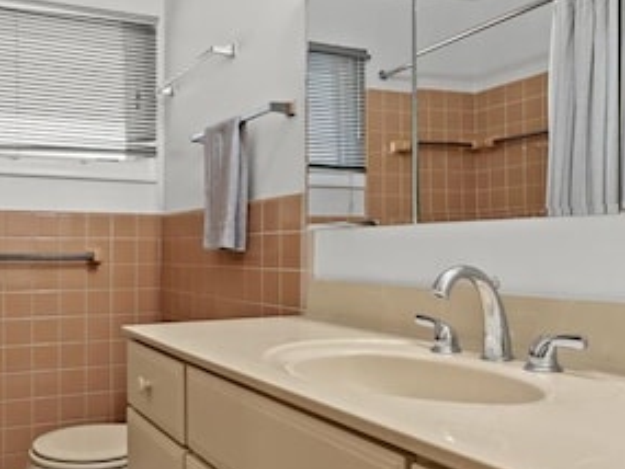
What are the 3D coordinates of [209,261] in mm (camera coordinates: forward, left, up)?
(2241, 385, -101)

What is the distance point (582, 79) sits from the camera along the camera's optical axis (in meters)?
1.18

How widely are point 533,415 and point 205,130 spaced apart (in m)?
1.73

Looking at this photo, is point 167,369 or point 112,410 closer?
point 167,369

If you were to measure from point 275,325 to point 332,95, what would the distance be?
2.07 ft

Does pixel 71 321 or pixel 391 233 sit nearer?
pixel 391 233

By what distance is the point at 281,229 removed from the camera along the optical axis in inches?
73.3

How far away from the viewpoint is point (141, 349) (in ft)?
4.48

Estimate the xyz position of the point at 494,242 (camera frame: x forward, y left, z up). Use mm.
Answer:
(1294, -340, -17)

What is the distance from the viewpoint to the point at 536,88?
1254 mm

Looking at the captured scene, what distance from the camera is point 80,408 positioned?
8.08ft

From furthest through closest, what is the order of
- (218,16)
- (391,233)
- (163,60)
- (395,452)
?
(163,60), (218,16), (391,233), (395,452)

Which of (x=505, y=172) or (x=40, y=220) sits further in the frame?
(x=40, y=220)

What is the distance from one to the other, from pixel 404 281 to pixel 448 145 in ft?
1.05

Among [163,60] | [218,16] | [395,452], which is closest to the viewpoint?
[395,452]

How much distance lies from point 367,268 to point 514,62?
569 millimetres

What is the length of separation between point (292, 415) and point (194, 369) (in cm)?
34

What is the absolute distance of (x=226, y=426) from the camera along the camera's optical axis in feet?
3.32

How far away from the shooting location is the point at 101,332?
2.51m

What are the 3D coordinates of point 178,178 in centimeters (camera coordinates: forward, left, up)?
(253, 56, 23)

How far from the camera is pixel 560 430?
704mm

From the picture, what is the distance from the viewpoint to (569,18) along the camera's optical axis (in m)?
1.21

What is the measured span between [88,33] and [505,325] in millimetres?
2127
